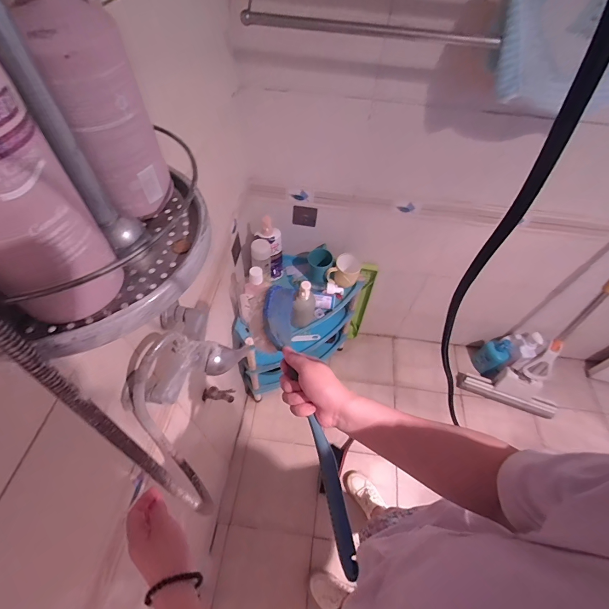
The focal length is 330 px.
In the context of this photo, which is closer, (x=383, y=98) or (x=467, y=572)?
(x=467, y=572)

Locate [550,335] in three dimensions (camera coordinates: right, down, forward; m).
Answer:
(1.202, 0.152, 1.626)

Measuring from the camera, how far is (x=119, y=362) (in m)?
0.475

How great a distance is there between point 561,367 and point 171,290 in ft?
5.544

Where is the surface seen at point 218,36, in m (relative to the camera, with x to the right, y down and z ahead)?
(-0.182, -0.570, 0.708)

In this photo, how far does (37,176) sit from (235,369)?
1.186m

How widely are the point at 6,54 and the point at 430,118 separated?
2.585ft

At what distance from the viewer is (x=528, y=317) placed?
62.84 inches

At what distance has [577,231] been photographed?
0.986 metres

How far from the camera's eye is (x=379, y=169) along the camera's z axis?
36.66 inches

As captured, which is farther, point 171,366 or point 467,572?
point 171,366

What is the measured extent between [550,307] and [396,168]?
3.566 feet

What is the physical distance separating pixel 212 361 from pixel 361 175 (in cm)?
69.5

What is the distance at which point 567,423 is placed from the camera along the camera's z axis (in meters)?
1.354

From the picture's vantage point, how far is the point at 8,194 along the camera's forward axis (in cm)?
18.7

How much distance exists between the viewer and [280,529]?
3.762ft

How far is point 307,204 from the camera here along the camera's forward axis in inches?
41.30

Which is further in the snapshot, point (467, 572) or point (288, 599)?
point (288, 599)

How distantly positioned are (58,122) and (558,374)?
1.754m

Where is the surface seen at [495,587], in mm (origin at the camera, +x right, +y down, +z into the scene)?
(129, 191, 225)

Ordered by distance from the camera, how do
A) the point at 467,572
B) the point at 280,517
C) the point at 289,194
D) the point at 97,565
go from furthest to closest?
1. the point at 280,517
2. the point at 289,194
3. the point at 97,565
4. the point at 467,572

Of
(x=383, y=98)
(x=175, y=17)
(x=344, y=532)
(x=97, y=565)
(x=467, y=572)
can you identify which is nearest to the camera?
(x=467, y=572)

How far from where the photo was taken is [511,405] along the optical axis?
137.9cm
